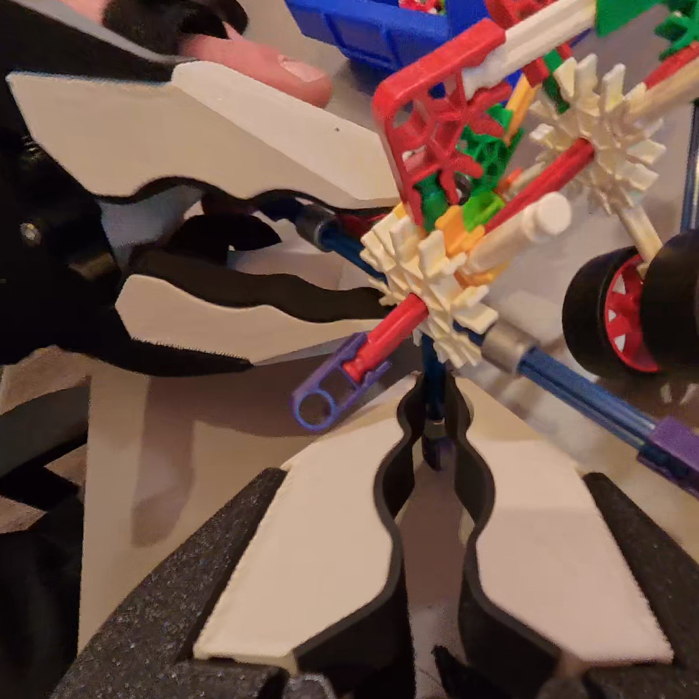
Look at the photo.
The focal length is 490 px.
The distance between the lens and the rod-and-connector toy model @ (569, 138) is 4 inches.
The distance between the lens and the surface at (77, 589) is 13 inches.
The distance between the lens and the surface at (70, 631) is 11 inches.
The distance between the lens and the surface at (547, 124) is 5 inches.
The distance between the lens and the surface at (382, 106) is 4 inches.
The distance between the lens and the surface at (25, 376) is 88 inches.
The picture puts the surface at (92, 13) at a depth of 6 inches.
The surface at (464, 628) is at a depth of 3 inches.
